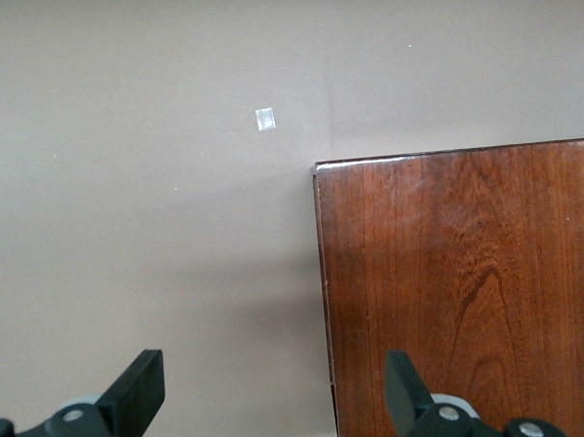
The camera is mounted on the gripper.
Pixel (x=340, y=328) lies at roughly 35.7cm from the camera.
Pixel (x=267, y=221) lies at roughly 55.5cm from the camera.
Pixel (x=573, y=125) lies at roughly 53.4cm from the camera.
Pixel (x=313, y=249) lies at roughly 55.8cm from the camera.
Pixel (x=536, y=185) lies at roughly 34.0cm from the camera.
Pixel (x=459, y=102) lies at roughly 53.3cm from the camera.
